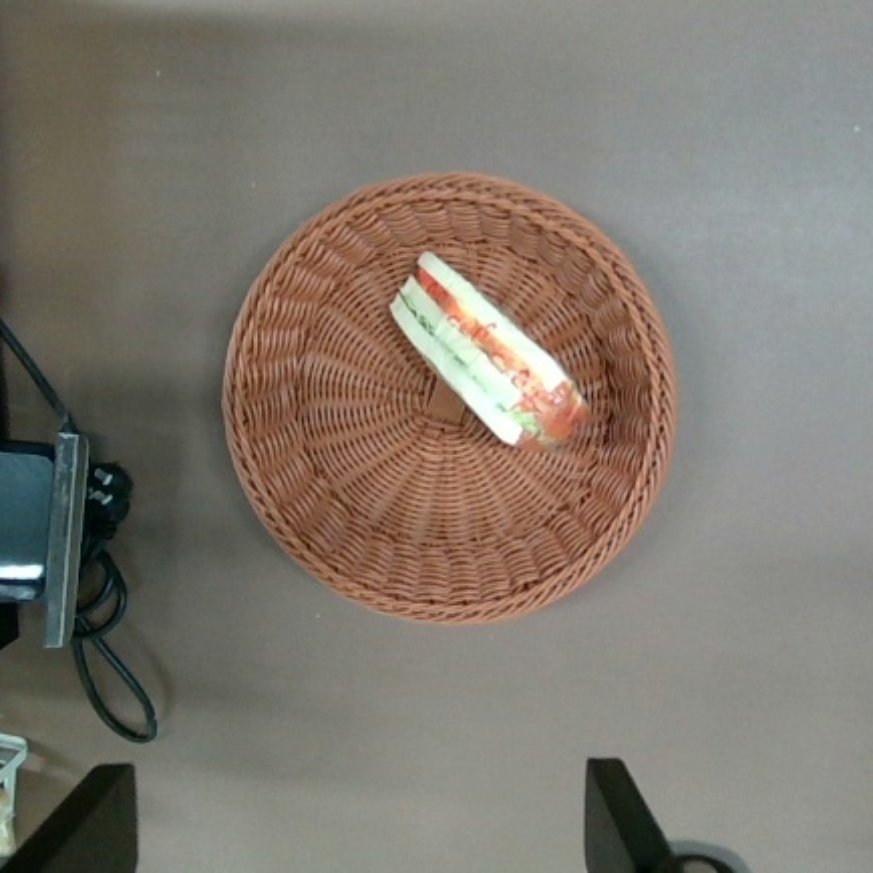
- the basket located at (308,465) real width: 29.6 cm
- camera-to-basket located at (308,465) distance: 56.0 cm
